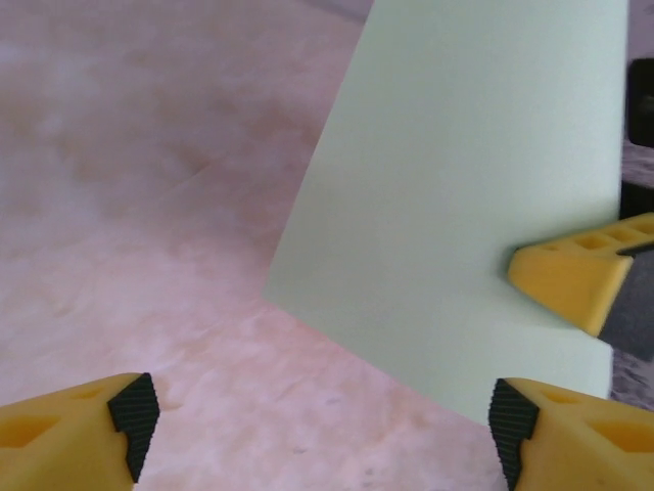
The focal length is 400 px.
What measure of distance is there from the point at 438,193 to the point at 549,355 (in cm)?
9.1

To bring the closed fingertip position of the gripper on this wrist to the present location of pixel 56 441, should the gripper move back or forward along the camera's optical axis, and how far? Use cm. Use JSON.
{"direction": "back", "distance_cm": 3.1}

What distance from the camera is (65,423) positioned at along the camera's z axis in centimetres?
6.7

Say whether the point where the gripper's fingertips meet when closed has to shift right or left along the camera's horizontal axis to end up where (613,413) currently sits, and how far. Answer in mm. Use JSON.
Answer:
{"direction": "right", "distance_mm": 52}

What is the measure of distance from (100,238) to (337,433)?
0.246m

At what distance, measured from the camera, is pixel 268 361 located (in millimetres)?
328

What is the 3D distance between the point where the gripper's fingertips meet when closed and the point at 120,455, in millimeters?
44

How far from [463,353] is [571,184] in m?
0.087

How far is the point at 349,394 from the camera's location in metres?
0.371

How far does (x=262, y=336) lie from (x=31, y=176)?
199mm

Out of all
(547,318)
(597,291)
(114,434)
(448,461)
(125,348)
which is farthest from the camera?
(448,461)

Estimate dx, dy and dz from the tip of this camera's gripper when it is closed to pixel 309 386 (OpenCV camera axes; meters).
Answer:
(-0.010, 0.083, 0.251)

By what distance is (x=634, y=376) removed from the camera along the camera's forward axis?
62.5 centimetres

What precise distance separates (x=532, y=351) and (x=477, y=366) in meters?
0.025

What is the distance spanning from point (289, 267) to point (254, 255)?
0.547 feet

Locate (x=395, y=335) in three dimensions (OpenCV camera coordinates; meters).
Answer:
(0.036, 0.041, 0.192)

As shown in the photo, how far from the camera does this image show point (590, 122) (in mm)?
155

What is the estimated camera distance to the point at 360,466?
350mm

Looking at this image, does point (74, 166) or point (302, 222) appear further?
point (74, 166)

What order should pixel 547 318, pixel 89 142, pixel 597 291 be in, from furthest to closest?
pixel 89 142, pixel 547 318, pixel 597 291

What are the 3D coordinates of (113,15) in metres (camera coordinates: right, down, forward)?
(-0.179, -0.202, 0.344)

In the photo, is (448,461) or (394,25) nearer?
(394,25)

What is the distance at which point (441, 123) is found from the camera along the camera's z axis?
0.532 ft

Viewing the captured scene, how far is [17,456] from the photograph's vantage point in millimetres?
58

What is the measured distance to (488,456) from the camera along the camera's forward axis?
1.547 feet

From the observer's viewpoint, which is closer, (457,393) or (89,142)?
(457,393)

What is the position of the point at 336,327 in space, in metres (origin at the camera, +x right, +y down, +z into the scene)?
(0.008, 0.039, 0.197)
